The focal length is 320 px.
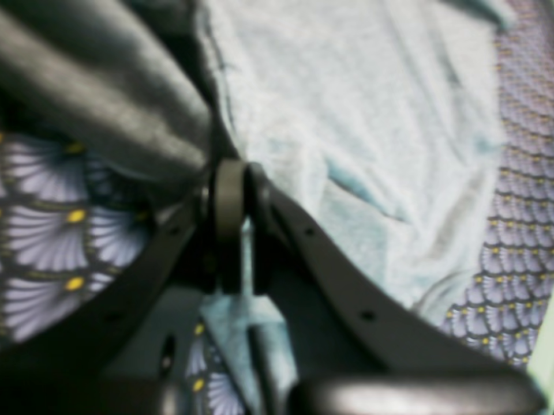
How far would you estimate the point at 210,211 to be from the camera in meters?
0.095

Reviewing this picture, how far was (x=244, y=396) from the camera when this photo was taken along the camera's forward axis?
0.540 ft

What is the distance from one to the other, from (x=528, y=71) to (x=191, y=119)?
465 millimetres

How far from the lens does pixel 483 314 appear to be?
1.087 ft

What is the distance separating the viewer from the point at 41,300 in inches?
4.39

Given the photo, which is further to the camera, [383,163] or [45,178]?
[383,163]

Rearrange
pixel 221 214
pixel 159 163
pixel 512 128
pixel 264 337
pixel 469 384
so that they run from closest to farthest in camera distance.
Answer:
pixel 469 384
pixel 221 214
pixel 159 163
pixel 264 337
pixel 512 128

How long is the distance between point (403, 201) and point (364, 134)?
6.0 centimetres

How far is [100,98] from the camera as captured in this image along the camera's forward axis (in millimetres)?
109

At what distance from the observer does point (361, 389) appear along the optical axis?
4.0 cm

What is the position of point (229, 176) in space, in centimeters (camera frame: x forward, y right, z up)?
(10.0, -1.5, 1.0)

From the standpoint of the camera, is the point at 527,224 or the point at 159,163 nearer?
the point at 159,163

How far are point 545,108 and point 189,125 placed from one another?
20.06 inches

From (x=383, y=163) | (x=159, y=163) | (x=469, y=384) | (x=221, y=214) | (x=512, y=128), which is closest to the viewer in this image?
(x=469, y=384)

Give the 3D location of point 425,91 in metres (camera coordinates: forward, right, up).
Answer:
(0.276, 0.122, 0.096)

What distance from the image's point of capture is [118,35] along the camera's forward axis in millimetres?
108

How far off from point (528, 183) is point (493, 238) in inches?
4.43

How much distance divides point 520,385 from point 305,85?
0.602 ft

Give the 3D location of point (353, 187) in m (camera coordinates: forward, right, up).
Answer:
(0.214, 0.049, 0.013)

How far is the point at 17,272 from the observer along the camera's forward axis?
108 mm

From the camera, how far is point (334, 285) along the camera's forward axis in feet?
0.218

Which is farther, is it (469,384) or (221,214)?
(221,214)

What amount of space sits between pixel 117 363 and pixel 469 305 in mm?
349
